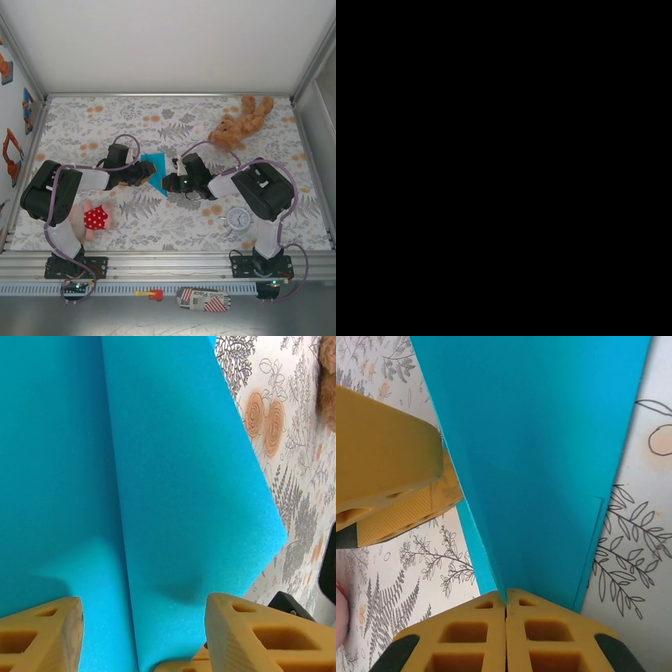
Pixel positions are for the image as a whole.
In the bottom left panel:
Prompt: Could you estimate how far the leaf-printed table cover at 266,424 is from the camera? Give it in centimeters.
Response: 20.3 cm

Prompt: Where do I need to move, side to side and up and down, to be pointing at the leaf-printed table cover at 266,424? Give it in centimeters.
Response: right by 8.2 cm, up by 2.7 cm

